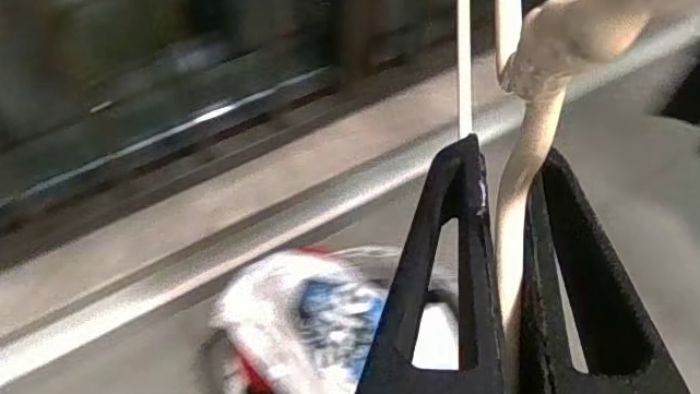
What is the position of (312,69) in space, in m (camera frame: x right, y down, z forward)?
(-0.060, -0.218, 1.223)

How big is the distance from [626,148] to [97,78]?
1126mm

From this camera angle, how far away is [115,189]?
1148 mm

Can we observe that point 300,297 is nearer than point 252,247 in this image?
Yes

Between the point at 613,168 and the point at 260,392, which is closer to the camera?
the point at 260,392

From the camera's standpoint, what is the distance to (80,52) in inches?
36.56

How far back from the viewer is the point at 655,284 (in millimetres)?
1432

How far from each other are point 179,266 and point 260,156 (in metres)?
0.242

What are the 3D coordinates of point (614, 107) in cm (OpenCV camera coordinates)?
(62.0, -21.0, 160.2)

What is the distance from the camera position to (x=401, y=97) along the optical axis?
4.311 ft

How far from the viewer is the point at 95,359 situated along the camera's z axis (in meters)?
1.334

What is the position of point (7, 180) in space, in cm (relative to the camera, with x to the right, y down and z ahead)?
(-47.9, -2.3, 105.7)

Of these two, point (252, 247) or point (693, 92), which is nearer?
point (693, 92)

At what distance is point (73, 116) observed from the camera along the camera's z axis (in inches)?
40.08

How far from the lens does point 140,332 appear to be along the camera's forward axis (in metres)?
1.358

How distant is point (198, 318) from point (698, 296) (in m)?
1.021

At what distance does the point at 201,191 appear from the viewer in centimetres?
120.5

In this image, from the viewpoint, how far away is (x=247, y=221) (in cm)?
120.7

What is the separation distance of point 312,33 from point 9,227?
54.3cm

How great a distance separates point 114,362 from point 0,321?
0.891ft

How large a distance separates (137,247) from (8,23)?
1.404ft
